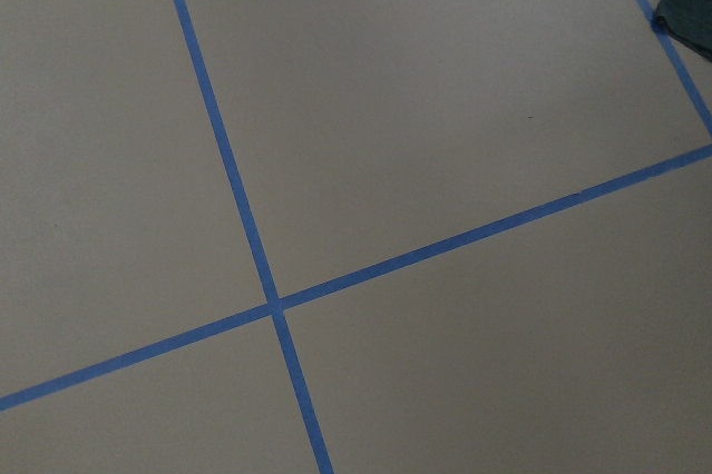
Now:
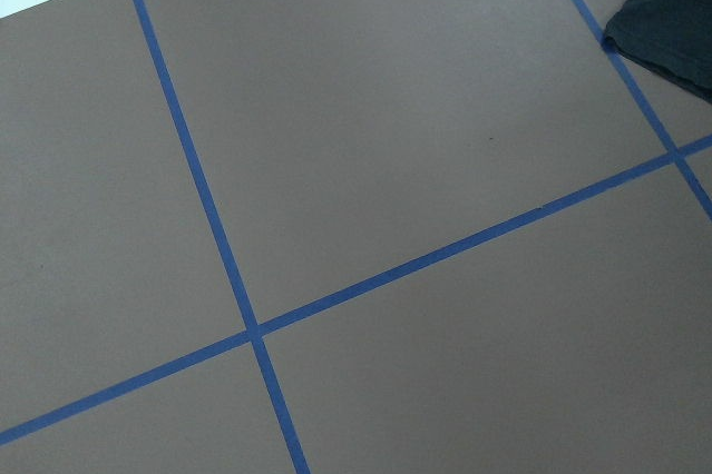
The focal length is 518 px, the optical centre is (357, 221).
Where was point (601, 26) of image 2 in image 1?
[652, 4]
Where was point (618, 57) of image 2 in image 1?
[669, 39]
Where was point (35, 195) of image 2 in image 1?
[49, 151]
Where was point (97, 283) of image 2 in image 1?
[113, 246]
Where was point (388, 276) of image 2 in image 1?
[416, 255]
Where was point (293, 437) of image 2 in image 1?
[311, 415]
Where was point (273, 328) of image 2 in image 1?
[295, 303]
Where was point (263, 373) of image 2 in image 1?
[283, 348]
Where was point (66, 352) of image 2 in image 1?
[78, 316]
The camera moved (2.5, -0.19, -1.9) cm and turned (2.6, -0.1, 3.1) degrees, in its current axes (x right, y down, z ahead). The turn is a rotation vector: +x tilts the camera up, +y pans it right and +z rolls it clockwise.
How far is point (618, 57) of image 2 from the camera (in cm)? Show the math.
In image 1: (669, 39)
Lens distortion: small
With the camera's turn undone = (669, 39) rotated by (-2.6, 0.1, -3.1) degrees = (656, 49)
Shift in x = 656 - 618 = 38 px
Pixels from centre = 656 - 357 = 299 px
Depth = (focal length * move right - pixels from centre * move ahead) / shift = (518 * 2.5 - 299 * (-1.9)) / 38 = (1295 - (-568.1)) / 38 = 1863.1 / 38 = 49.0 cm
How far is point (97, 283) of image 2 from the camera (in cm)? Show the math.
In image 1: (113, 246)
Lens distortion: small
With the camera's turn undone = (113, 246) rotated by (-2.6, 0.1, -3.1) degrees = (116, 283)
Shift in x = 116 - 97 = 19 px
Pixels from centre = 116 - 357 = -241 px
Depth = (focal length * move right - pixels from centre * move ahead) / shift = (518 * 2.5 - (-241) * (-1.9)) / 19 = (1295 - 457.9) / 19 = 837.1 / 19 = 44.1 cm
